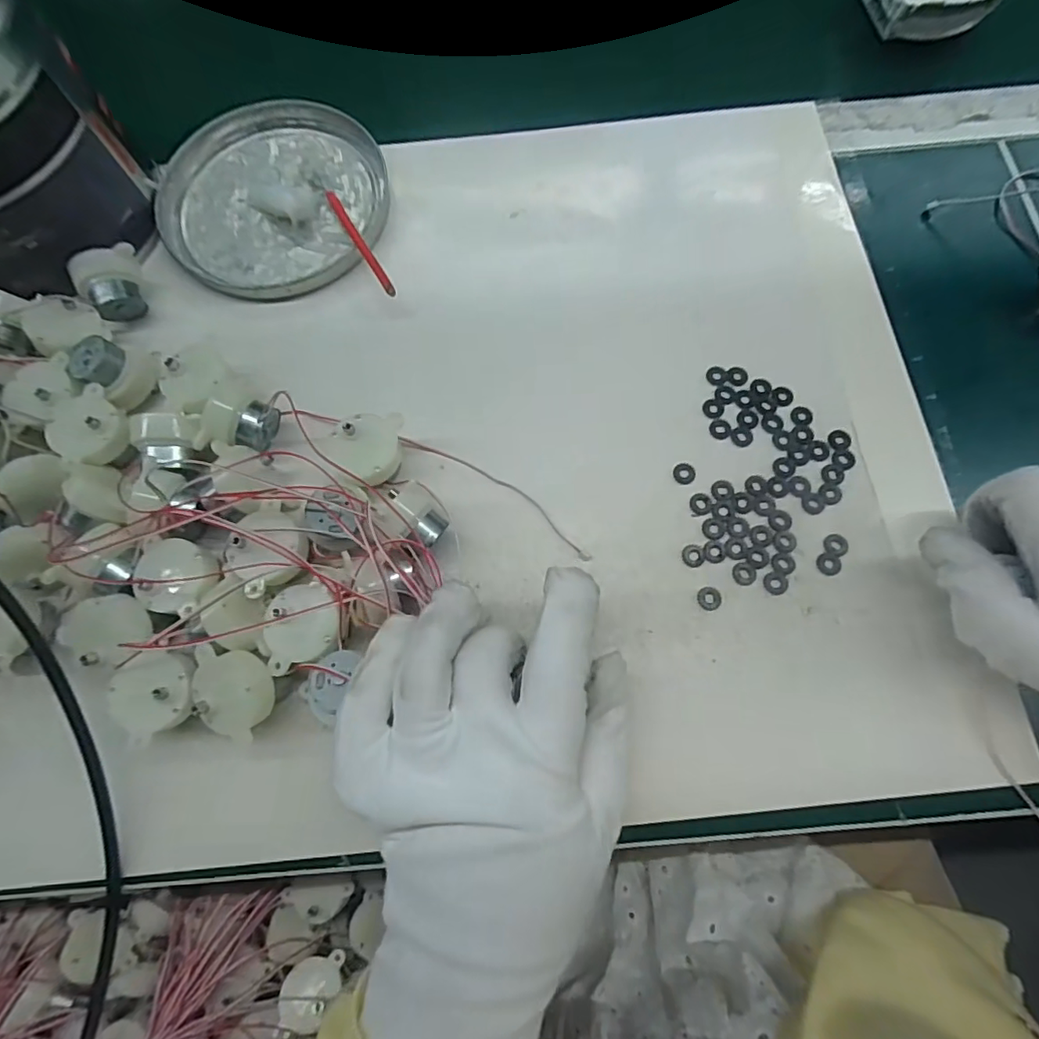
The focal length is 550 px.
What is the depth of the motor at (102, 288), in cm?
29.5
